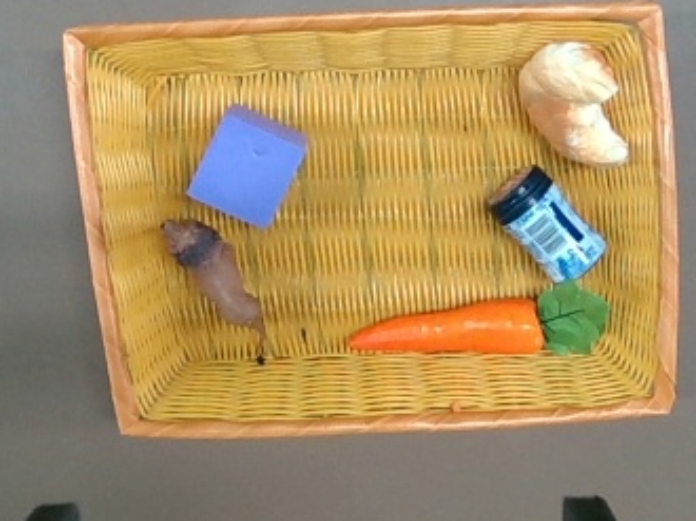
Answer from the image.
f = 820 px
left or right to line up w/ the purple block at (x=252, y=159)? Left.
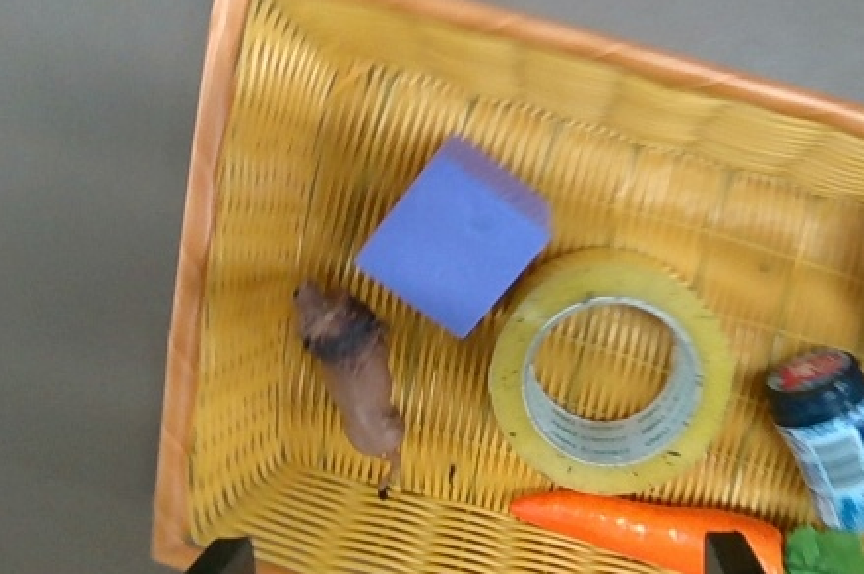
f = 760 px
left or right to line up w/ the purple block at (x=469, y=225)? Left.
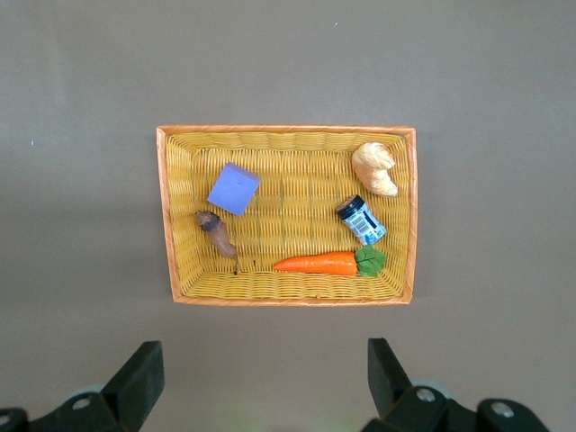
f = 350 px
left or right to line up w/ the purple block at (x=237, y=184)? Left.
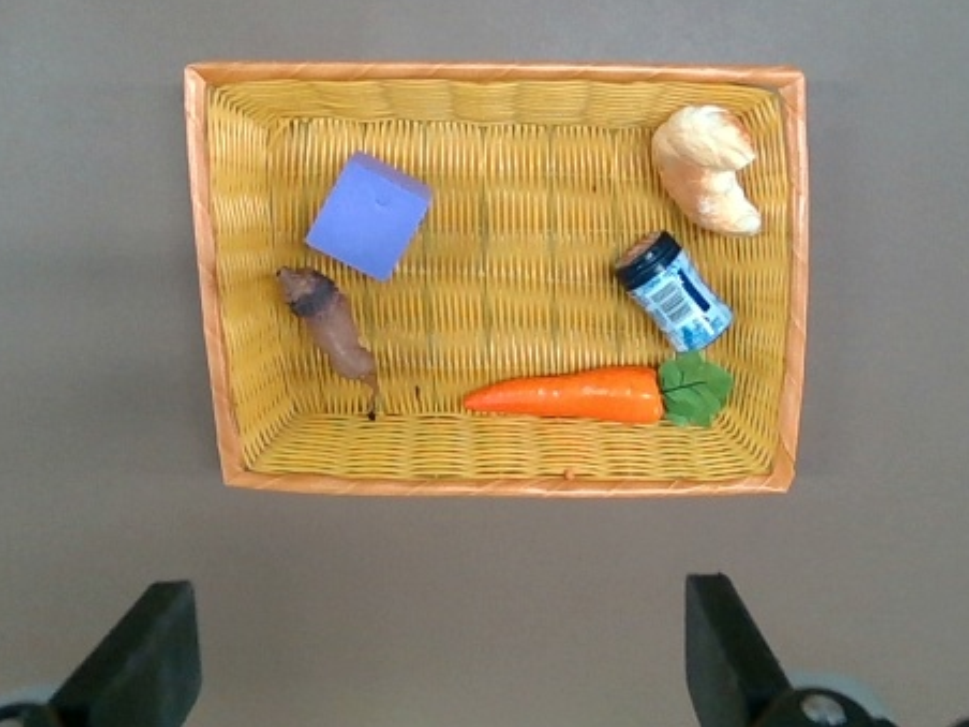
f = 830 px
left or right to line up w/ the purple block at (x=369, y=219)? Left.
